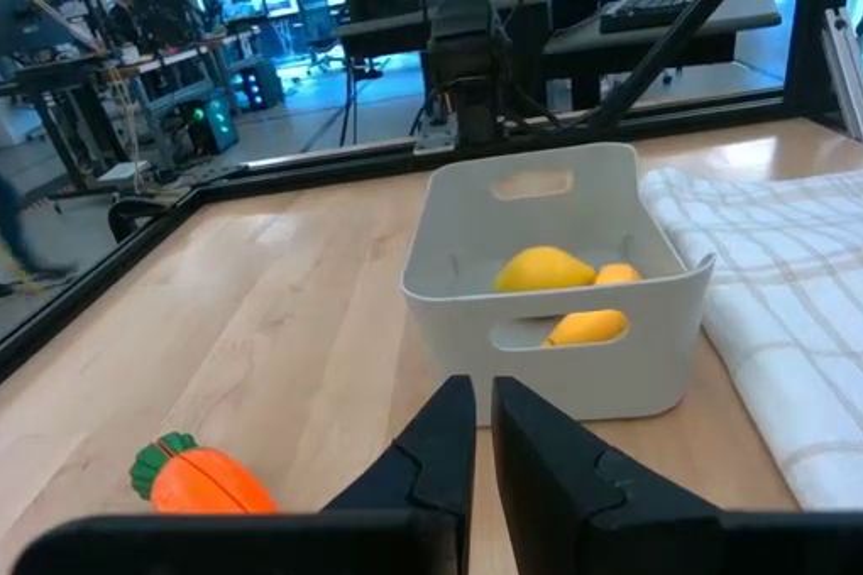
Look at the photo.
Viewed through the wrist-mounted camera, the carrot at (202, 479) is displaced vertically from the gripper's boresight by 0.096 metres down.
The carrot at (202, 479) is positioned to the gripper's left.
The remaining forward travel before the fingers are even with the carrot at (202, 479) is 0.102 metres.
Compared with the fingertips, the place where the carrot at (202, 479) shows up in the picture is lower.
